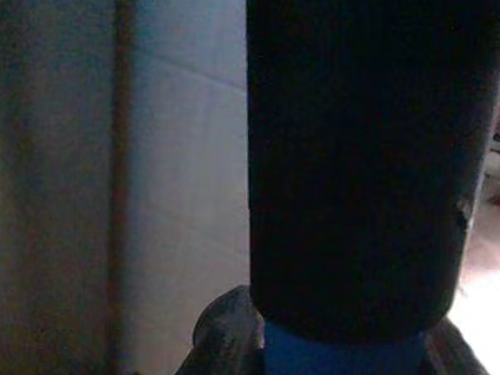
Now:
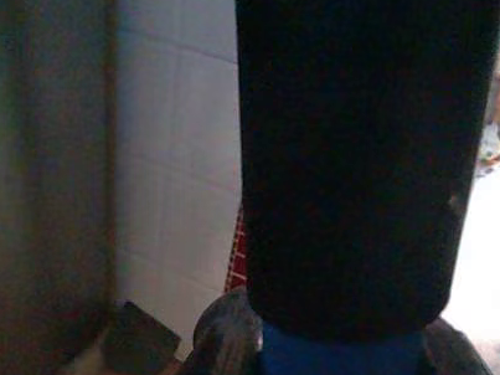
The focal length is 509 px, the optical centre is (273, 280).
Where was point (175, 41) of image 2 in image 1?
[206, 69]
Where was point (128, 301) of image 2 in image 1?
[136, 372]
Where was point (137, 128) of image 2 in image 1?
[154, 173]
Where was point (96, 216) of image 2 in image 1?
[93, 281]
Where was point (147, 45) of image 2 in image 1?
[171, 72]
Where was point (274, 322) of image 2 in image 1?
on the gripper
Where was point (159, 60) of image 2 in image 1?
[185, 91]
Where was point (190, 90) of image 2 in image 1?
[221, 131]
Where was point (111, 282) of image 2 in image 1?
[112, 354]
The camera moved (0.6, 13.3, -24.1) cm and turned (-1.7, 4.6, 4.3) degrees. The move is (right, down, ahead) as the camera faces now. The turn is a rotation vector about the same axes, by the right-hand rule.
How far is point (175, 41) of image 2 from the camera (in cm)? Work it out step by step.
Match in image 1: (206, 69)
Lens distortion: small
With the camera's turn undone = (206, 69) rotated by (1.7, -4.6, -4.3) degrees = (146, 55)
Disparity in x = 146 - 175 = -29 px
Pixels from centre = 146 - 273 = -127 px
Depth = (focal length * move right - pixels from centre * move ahead) / disparity = (509 * 0.6 - (-127) * (-24.1)) / (-29) = (305.4 - 3060.7) / (-29) = -2755.3 / (-29) = 95.0 cm
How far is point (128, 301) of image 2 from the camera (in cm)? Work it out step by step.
Match in image 1: (136, 372)
Lens distortion: small
With the camera's turn undone = (136, 372) rotated by (1.7, -4.6, -4.3) degrees = (99, 370)
Disparity in y = 370 - 301 = 69 px
Pixels from centre = 370 - 280 = 90 px
Depth = (focal length * move down - pixels from centre * move ahead) / disparity = (509 * 13.3 - 90 * (-24.1)) / 69 = (6769.7 - (-2169)) / 69 = 8938.7 / 69 = 129.5 cm
